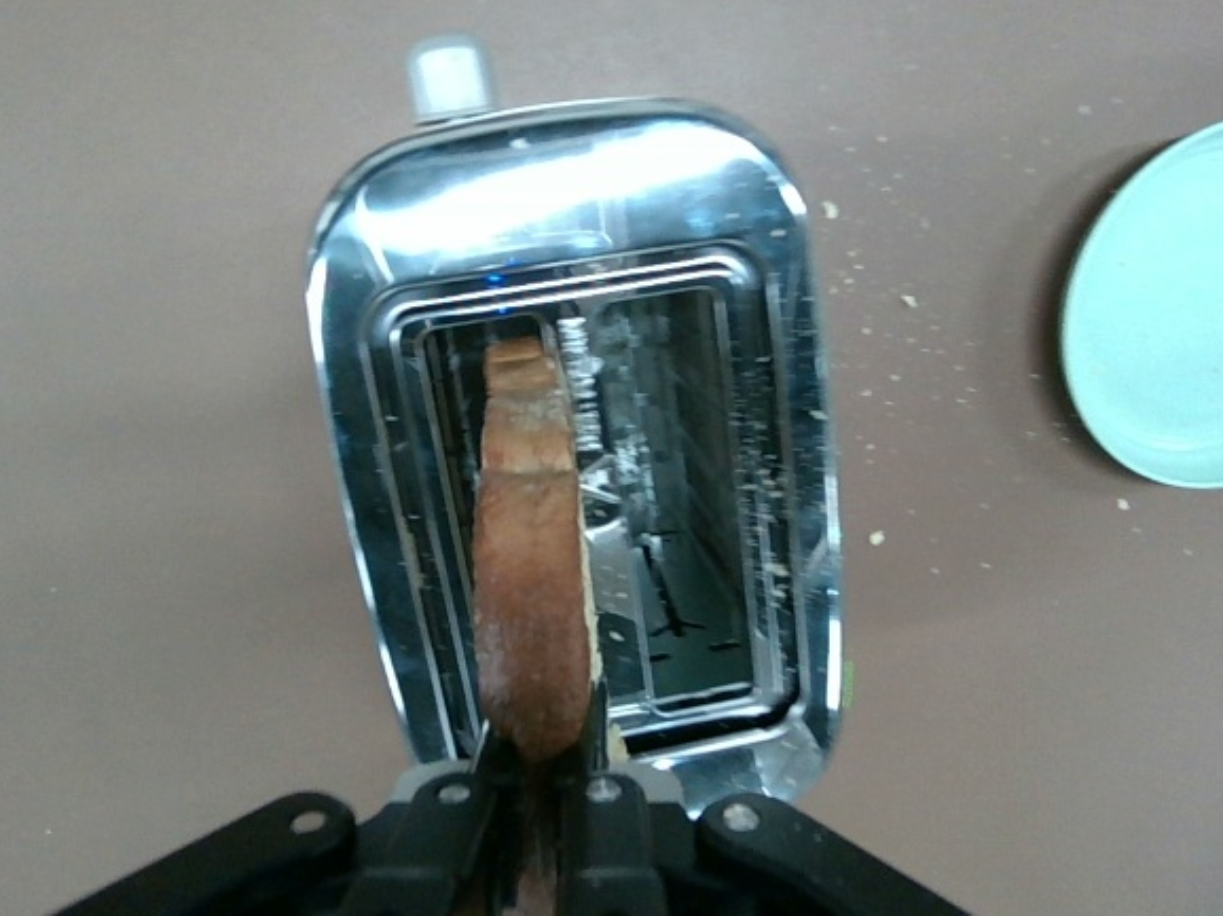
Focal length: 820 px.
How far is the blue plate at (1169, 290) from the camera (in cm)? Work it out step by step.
True span: about 17.9 cm
Edges: (1165, 151), (1165, 481)
Apparent span = 481 - 151 = 330 px
Distance = focal length * true span / apparent span = 820 * 17.9 / 330 = 44.5 cm
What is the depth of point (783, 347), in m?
0.242
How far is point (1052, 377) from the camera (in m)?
0.450
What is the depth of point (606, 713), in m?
0.153
